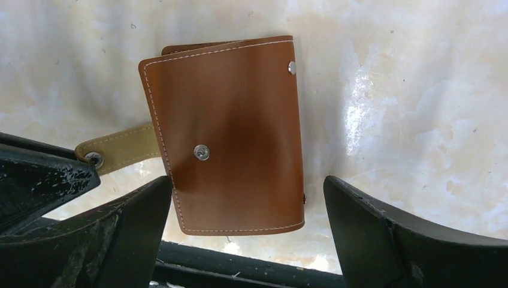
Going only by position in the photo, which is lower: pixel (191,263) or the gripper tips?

pixel (191,263)

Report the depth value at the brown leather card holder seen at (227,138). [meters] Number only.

0.134

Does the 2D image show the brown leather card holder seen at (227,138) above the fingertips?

yes

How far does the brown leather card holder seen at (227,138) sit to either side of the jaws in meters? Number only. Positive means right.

-0.010

